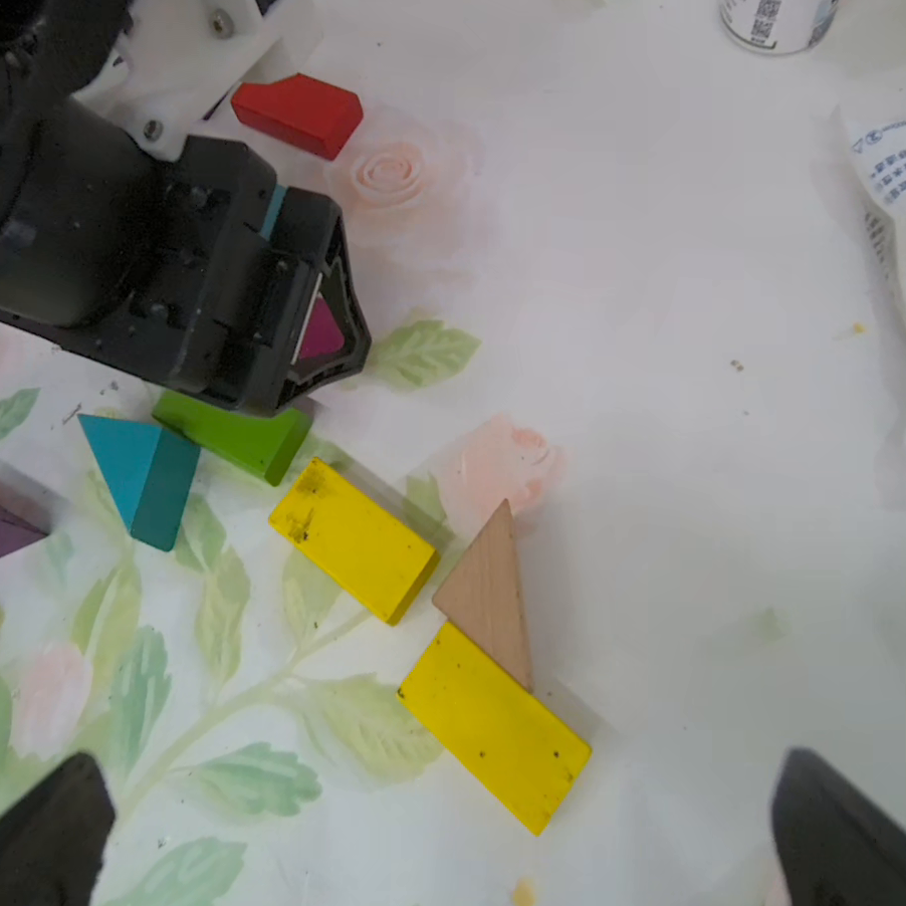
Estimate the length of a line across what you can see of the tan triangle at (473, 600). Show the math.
True span ≈ 2.9 cm
Edges: (434, 605), (522, 594)
Span in the image = sqrt((522 - 434)^2 + (605 - 594)^2) = 89 px
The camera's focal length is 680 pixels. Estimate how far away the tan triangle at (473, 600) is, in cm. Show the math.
Depth = focal length * true span / span in the image = 680 * 2.9 / 89 = 22.2 cm
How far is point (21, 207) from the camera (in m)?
0.163
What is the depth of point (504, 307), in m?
0.285
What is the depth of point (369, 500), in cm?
25.0
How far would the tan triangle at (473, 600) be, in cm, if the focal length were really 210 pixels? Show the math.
Depth = focal length * true span / span in the image = 210 * 2.9 / 89 = 6.8 cm
